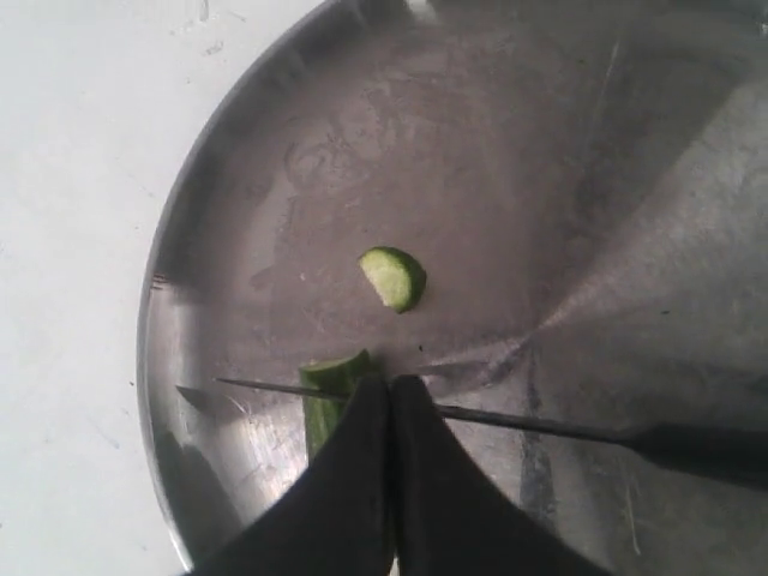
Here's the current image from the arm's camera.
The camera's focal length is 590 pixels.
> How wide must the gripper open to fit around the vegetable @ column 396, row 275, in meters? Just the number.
0.017
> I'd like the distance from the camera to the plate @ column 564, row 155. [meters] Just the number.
0.197
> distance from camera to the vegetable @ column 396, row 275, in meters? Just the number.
0.195
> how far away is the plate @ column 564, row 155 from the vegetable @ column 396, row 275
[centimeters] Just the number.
6.9
